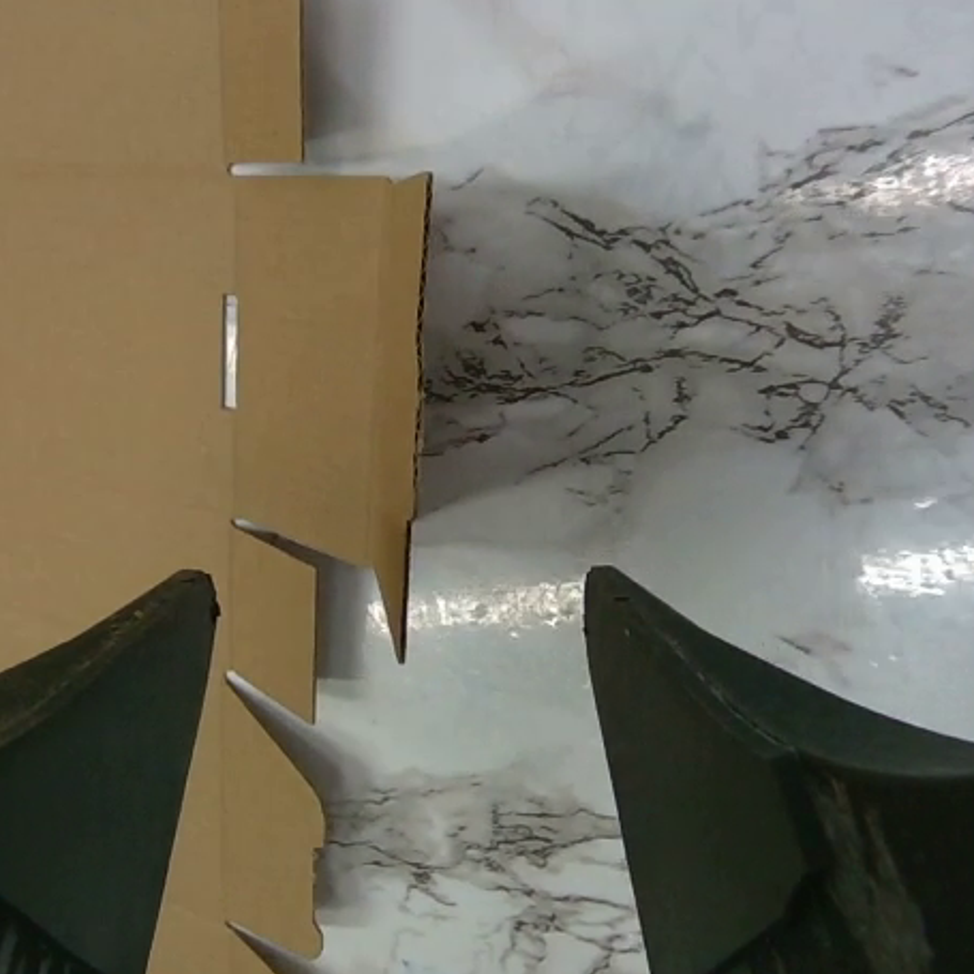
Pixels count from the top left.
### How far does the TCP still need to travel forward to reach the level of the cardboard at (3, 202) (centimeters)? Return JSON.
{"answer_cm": 13.4}

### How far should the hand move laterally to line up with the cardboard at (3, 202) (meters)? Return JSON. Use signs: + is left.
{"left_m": 0.115}

